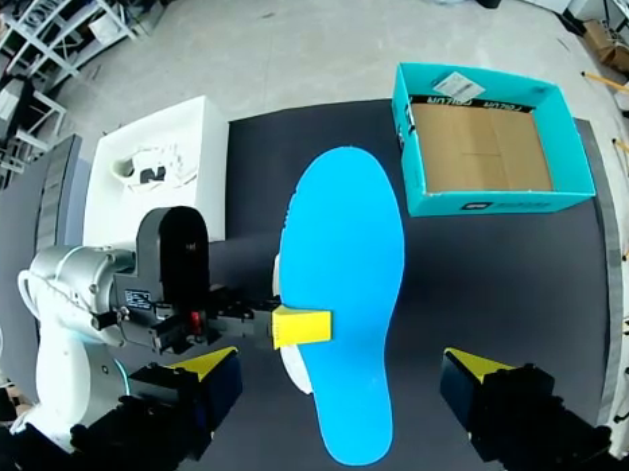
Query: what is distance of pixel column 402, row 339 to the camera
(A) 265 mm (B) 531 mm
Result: (B) 531 mm
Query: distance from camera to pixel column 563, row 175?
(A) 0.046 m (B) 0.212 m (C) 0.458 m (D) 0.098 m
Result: (C) 0.458 m
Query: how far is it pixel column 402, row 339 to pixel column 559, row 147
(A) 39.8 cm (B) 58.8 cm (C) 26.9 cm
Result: (B) 58.8 cm
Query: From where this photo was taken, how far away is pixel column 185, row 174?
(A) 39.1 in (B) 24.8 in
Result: (B) 24.8 in
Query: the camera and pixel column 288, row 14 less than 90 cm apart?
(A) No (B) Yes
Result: (A) No
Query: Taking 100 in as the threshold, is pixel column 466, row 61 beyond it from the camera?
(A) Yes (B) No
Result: (B) No
